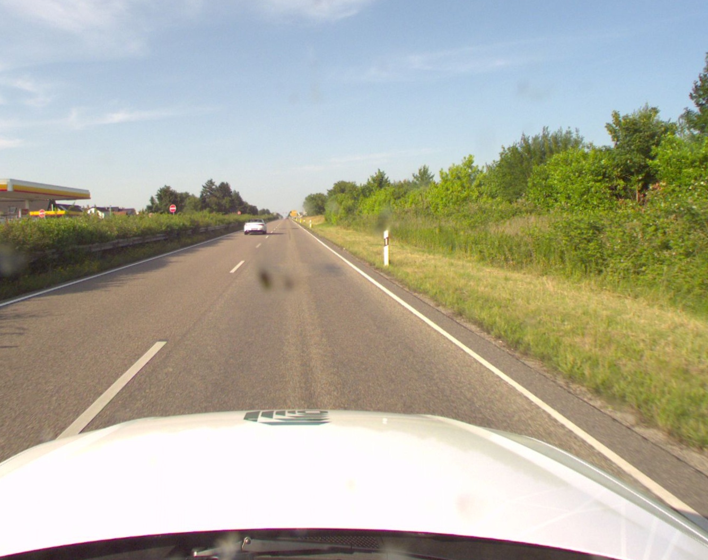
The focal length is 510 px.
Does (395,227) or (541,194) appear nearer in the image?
(541,194)

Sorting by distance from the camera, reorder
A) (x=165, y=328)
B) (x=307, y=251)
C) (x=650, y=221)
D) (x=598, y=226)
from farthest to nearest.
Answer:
(x=307, y=251), (x=598, y=226), (x=650, y=221), (x=165, y=328)

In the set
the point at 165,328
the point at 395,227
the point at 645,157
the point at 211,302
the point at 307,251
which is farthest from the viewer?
the point at 395,227

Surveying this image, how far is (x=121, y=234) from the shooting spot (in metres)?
18.5

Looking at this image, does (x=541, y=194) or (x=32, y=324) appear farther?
(x=541, y=194)

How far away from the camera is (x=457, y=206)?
4179cm

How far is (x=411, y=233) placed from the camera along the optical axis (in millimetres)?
29866

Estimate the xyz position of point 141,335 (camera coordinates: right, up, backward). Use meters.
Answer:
(-2.81, -0.72, -6.55)

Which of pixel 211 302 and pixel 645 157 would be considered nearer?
pixel 211 302

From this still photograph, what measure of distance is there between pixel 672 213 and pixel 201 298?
512 inches

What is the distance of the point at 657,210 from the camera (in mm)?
15236

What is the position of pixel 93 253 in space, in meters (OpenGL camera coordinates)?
(-8.43, 0.79, -15.54)

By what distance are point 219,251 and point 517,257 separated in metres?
12.9

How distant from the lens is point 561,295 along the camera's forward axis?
34.0 ft

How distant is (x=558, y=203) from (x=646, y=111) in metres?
6.59

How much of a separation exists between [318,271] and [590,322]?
821 cm

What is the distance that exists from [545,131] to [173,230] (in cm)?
2462

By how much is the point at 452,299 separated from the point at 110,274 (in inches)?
367

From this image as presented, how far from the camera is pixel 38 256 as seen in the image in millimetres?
12121

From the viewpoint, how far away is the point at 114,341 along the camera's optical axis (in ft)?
20.5

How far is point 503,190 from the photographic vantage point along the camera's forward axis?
37339 millimetres

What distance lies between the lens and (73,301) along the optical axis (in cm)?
908

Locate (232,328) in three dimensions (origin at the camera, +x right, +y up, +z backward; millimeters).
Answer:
(-1751, -660, -7171)
